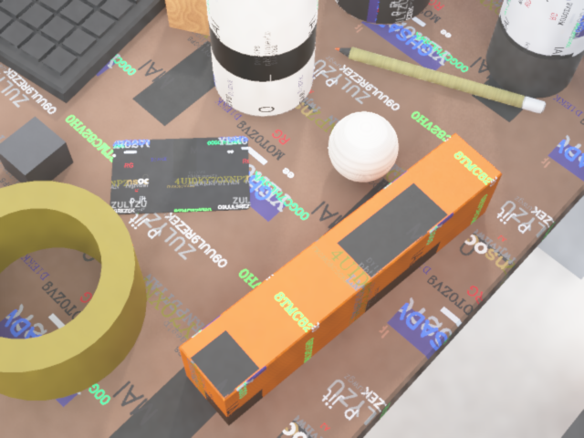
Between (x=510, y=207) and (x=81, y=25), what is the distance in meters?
0.30

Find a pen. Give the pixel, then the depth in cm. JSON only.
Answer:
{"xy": [443, 79], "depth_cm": 56.4}

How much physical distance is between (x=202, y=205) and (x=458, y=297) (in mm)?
164

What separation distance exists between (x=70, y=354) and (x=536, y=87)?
1.111ft

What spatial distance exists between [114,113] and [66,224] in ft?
0.35

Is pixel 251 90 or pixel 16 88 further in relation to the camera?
pixel 16 88

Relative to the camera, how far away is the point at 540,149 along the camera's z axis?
548 mm

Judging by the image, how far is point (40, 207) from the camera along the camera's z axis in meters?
0.47

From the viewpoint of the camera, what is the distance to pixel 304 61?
1.709 feet

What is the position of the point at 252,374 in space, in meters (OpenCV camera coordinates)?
(-0.020, 0.078, 0.423)

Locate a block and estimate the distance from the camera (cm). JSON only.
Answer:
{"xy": [35, 153], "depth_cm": 51.1}

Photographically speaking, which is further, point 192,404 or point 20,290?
point 20,290

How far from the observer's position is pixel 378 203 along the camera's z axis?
47.2cm

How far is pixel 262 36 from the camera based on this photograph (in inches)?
18.98

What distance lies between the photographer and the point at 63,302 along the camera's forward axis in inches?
19.29

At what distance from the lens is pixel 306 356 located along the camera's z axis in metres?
0.47

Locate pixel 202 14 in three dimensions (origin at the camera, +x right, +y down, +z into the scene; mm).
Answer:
(-60, -138, 570)

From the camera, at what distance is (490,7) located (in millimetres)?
605
